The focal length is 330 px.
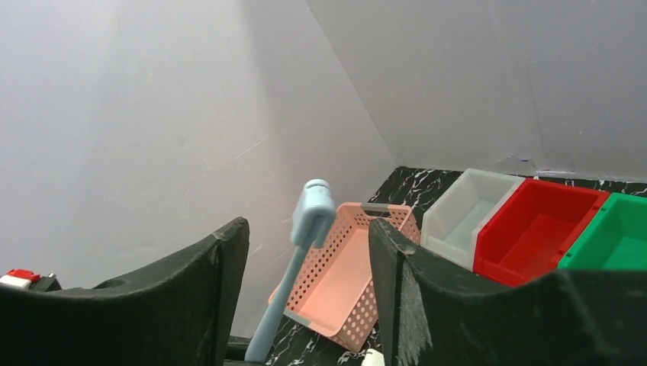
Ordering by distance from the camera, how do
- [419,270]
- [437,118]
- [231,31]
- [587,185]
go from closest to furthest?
[419,270] < [587,185] < [231,31] < [437,118]

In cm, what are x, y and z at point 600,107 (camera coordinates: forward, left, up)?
(51.7, -43.8, 12.4)

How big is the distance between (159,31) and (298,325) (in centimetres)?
63.2

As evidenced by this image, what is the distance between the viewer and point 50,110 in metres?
0.520

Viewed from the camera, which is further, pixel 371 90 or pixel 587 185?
pixel 371 90

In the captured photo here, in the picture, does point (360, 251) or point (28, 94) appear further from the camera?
point (360, 251)

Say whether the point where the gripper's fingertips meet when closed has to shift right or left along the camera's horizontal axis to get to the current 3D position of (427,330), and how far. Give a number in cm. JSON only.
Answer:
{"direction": "right", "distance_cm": 2.9}

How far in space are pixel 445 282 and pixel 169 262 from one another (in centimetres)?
7.2

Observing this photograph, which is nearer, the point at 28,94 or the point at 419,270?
the point at 419,270

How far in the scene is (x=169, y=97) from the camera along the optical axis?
61.7cm

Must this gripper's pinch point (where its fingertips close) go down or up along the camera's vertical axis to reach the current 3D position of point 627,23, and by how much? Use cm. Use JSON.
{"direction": "up", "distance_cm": 23.4}

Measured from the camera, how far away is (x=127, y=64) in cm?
57.4

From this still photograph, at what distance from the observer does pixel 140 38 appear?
0.580 m

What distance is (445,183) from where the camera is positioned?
792 mm

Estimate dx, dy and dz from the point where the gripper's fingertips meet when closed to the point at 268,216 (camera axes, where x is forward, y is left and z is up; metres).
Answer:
(0.605, 0.118, -0.052)

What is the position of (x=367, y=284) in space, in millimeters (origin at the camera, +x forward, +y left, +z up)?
(569, -74, -169)

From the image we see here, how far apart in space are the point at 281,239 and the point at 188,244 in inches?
8.15

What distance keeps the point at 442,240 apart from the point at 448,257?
0.258 feet

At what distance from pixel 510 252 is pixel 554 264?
0.426 ft

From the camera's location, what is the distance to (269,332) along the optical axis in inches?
9.56

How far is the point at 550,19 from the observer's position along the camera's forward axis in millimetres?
486

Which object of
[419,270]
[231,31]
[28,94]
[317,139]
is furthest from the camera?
[317,139]

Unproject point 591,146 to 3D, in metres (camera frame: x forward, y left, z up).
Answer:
(0.564, -0.462, 0.070)

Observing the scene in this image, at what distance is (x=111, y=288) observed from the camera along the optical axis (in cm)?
6.8

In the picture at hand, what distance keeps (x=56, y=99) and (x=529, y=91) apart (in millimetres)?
791

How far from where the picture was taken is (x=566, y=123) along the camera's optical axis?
56.8 centimetres

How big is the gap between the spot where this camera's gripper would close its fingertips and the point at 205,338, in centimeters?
6.7
